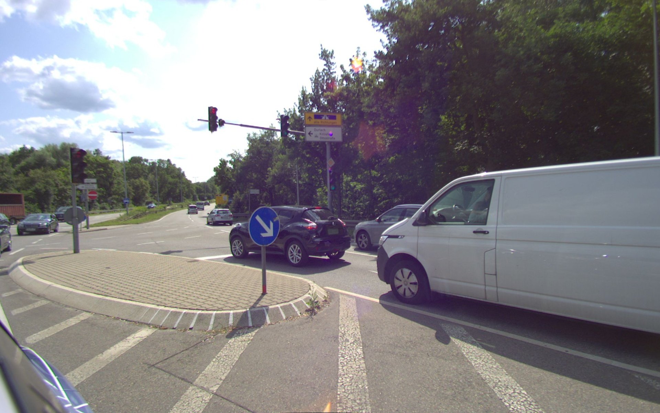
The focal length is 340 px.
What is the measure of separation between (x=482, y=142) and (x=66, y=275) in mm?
14967

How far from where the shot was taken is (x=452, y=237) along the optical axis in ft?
15.2

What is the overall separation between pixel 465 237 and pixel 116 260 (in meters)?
9.84

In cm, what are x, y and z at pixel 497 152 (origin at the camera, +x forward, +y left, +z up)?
(1441, -726, 214)

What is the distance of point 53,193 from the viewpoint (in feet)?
194

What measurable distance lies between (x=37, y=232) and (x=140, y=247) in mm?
16036

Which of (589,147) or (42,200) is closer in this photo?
(589,147)

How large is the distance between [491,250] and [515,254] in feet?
0.88

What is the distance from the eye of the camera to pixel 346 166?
71.6 feet

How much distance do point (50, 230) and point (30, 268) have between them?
20336 millimetres

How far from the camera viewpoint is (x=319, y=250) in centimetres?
848

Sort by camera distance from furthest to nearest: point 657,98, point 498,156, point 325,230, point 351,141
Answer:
point 351,141 > point 498,156 > point 657,98 > point 325,230

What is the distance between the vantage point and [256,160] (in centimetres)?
4034

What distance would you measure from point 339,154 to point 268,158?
1578 centimetres

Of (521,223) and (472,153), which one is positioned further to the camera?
(472,153)

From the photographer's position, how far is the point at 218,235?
67.1 feet

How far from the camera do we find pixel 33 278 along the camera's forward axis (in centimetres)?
730

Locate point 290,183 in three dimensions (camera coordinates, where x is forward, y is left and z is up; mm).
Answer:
(31861, 3178, 1965)

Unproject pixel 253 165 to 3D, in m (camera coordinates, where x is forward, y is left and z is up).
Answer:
(39.21, 8.15, 4.40)

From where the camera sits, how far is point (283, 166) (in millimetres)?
34532

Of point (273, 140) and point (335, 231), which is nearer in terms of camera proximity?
point (335, 231)

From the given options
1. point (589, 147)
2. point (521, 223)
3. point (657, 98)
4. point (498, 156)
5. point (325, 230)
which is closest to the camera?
point (521, 223)

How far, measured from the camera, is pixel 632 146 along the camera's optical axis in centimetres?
1306
